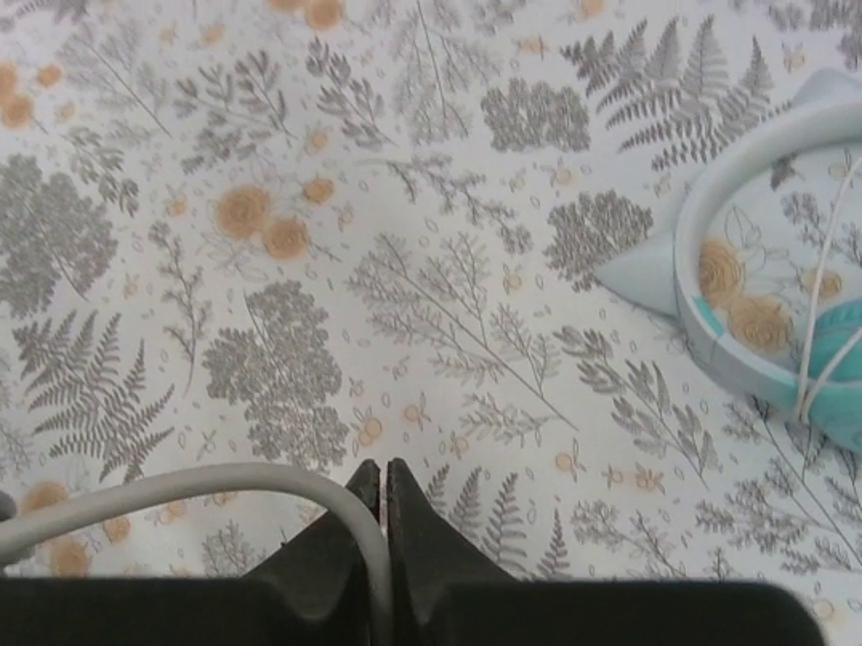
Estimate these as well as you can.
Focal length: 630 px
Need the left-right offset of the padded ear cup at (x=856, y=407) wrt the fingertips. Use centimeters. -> Right by 19.5 centimetres
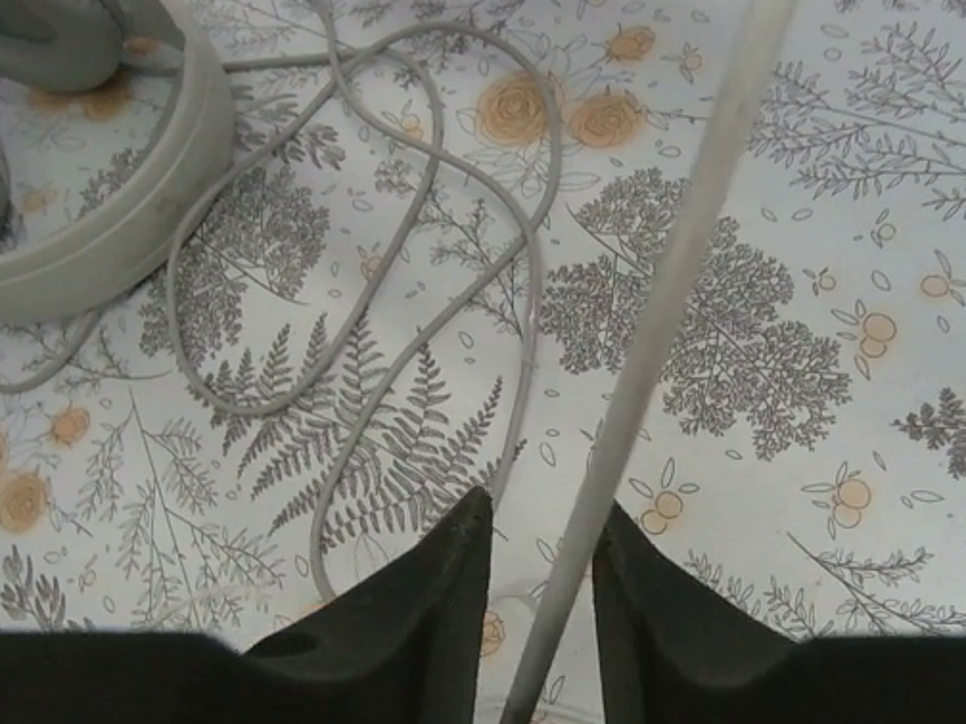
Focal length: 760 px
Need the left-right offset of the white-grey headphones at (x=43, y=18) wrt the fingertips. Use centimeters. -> Left by 23.6 centimetres
